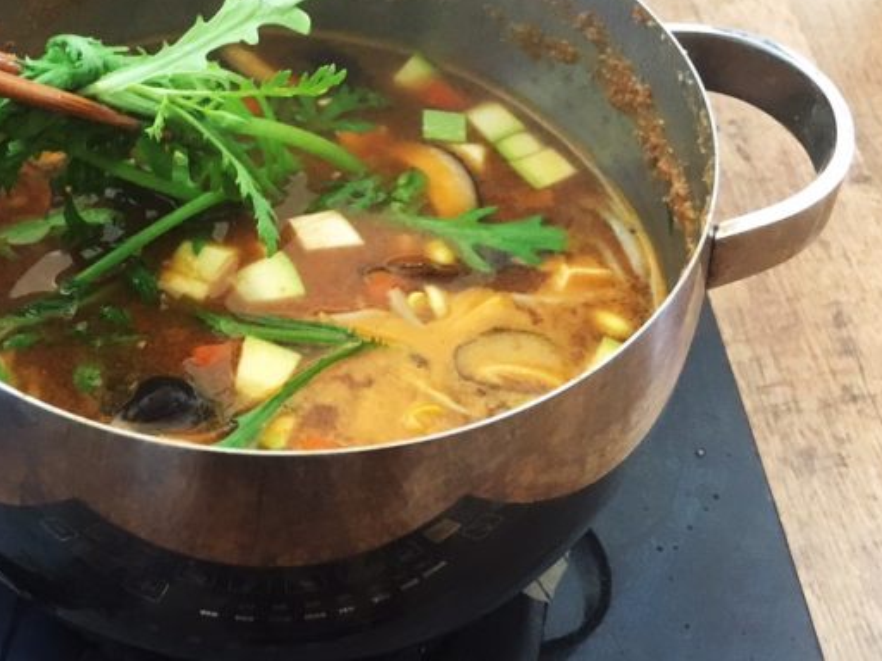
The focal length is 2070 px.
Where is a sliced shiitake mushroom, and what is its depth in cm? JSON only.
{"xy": [512, 360], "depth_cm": 53.4}
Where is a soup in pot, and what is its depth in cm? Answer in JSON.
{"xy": [269, 243], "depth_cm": 51.7}
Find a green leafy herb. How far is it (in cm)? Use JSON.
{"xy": [173, 105], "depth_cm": 51.4}
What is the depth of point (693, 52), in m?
0.52
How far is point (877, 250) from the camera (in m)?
0.61
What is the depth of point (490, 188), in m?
0.60
